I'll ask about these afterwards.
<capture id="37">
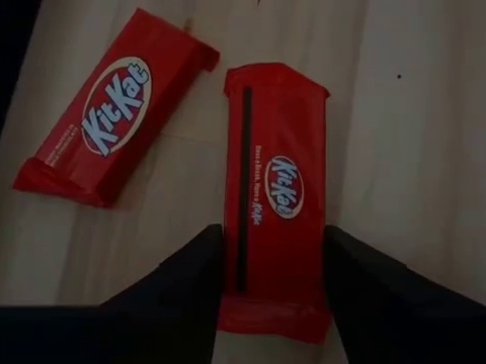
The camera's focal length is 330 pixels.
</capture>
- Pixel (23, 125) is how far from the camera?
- Approximately 11.5 centimeters
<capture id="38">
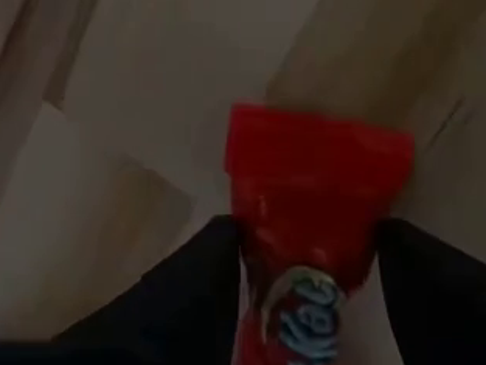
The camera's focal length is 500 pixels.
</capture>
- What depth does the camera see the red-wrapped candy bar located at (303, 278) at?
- Approximately 9.6 centimeters
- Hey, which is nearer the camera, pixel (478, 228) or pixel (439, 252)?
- Pixel (439, 252)
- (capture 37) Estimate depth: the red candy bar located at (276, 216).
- Approximately 9.0 centimeters
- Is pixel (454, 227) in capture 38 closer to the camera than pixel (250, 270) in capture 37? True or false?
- False
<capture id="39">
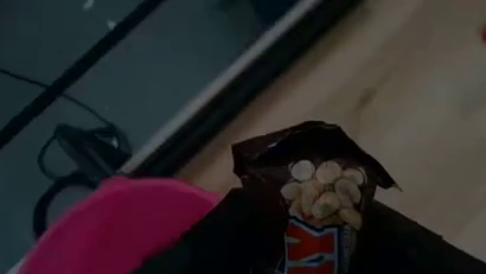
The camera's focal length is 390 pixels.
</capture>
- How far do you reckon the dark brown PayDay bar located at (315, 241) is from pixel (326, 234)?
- Approximately 0.3 centimeters
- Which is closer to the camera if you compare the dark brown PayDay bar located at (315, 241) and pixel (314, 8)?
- The dark brown PayDay bar located at (315, 241)
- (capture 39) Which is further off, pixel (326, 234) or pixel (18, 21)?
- Pixel (18, 21)
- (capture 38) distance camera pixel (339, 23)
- Approximately 10.1 centimeters
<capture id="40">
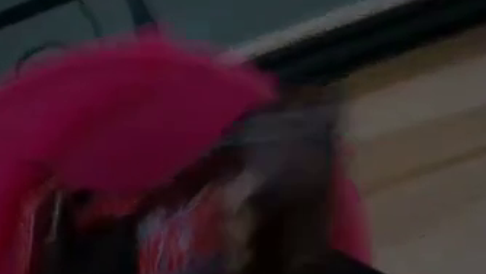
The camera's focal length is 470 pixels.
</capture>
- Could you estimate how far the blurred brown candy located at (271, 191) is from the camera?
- Approximately 9.6 centimeters
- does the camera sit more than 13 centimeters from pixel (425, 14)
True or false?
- True
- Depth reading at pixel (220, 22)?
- Approximately 132.1 centimeters
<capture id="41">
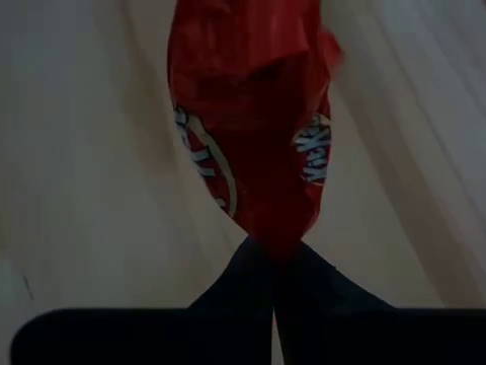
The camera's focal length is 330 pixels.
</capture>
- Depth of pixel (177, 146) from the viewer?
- Approximately 18.9 centimeters
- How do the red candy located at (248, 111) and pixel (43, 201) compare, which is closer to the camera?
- The red candy located at (248, 111)
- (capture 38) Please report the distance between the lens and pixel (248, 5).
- Approximately 10.5 centimeters
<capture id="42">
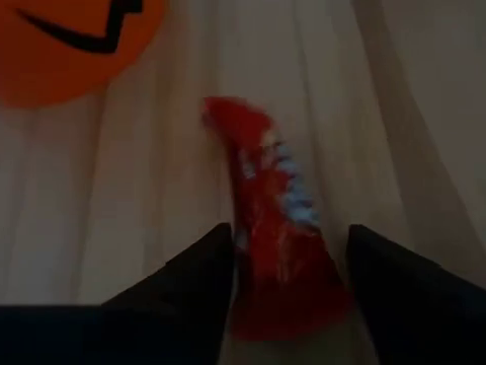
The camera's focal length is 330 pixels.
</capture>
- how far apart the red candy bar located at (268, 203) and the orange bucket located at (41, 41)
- Approximately 10.2 centimeters
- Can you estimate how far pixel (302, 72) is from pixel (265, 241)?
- Approximately 8.2 centimeters
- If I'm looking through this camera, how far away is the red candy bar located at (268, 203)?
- Approximately 10.1 centimeters
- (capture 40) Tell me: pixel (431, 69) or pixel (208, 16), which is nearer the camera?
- Pixel (431, 69)
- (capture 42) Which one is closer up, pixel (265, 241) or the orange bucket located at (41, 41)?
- Pixel (265, 241)
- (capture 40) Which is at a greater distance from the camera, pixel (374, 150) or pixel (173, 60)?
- Pixel (374, 150)
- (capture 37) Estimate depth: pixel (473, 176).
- Approximately 9.7 centimeters
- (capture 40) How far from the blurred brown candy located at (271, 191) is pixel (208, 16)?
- Approximately 128.8 centimeters
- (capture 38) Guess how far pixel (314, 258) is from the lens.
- Approximately 9.8 centimeters
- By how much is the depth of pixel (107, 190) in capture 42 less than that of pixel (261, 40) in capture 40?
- 12.6 centimeters
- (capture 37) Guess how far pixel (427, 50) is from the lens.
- Approximately 10.4 centimeters
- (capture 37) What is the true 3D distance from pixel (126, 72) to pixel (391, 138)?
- Approximately 8.5 centimeters
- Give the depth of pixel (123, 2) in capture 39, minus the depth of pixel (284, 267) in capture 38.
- 144.1 centimeters
